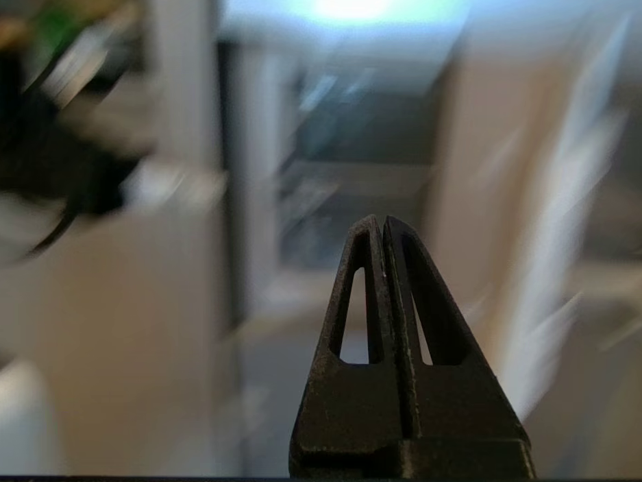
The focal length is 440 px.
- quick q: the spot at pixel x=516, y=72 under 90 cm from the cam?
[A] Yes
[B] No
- [A] Yes
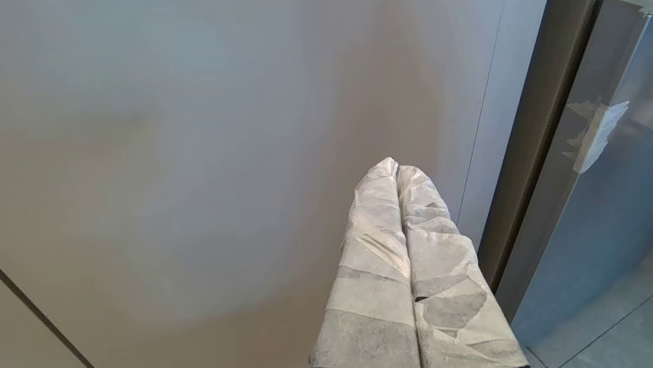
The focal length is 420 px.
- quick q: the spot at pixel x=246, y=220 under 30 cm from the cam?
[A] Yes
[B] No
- [B] No
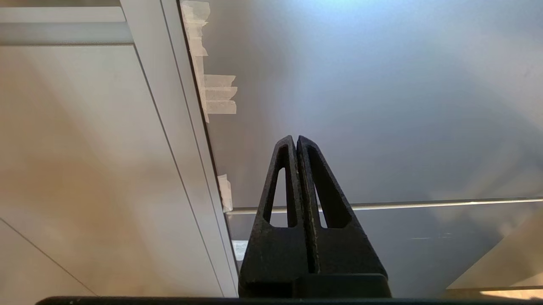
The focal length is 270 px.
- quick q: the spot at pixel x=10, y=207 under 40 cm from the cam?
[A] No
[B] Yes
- [A] No
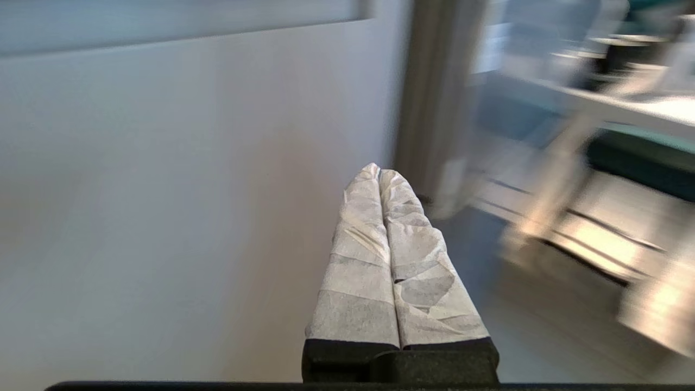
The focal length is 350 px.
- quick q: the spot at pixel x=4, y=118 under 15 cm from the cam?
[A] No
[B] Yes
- [A] No
